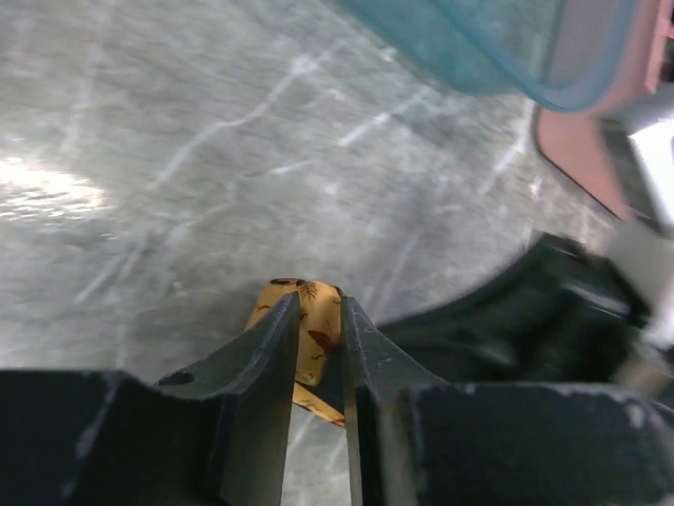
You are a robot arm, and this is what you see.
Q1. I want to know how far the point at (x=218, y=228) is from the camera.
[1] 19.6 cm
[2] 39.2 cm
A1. 1

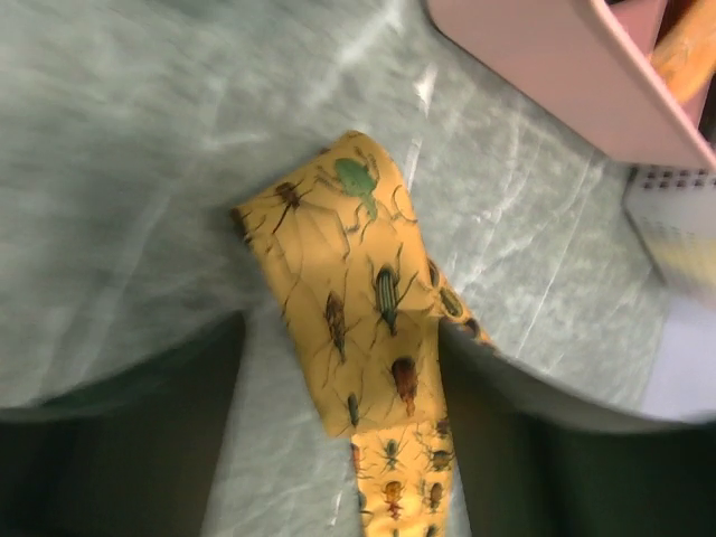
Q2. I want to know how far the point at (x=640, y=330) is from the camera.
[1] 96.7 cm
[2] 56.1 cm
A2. 2

